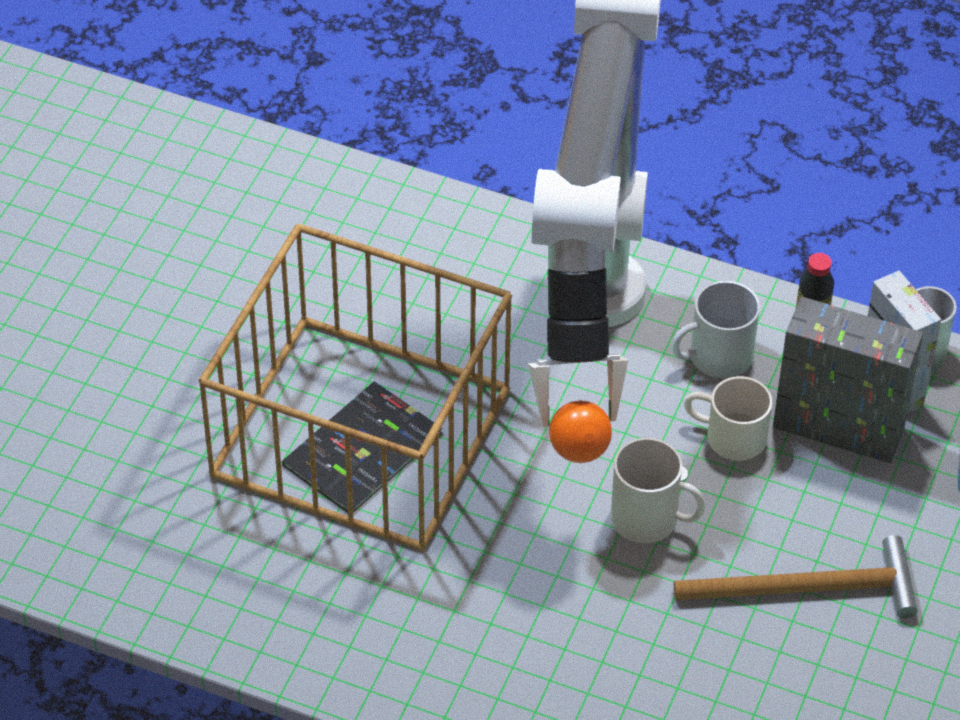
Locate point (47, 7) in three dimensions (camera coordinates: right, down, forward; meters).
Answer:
(-0.829, -0.676, 5.454)

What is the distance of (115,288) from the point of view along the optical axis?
3924mm

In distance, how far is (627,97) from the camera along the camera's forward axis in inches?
136.69

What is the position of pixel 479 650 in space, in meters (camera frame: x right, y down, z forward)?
(-0.001, 0.362, 3.550)

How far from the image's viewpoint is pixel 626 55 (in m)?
3.451

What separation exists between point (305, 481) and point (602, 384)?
0.426 meters

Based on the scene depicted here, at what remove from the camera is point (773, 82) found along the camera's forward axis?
17.517 feet

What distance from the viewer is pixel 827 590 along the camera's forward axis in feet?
11.812

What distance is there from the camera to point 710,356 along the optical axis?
3.803 metres

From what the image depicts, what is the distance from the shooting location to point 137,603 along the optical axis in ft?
11.781

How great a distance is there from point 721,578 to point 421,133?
1.842 meters

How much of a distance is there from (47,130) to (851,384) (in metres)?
1.250

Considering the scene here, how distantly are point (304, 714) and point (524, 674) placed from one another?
27.7 centimetres

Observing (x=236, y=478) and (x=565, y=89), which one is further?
(x=565, y=89)

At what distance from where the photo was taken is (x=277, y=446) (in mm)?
3602

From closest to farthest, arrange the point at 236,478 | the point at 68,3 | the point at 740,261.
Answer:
the point at 236,478, the point at 740,261, the point at 68,3

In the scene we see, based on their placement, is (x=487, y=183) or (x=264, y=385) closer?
(x=264, y=385)
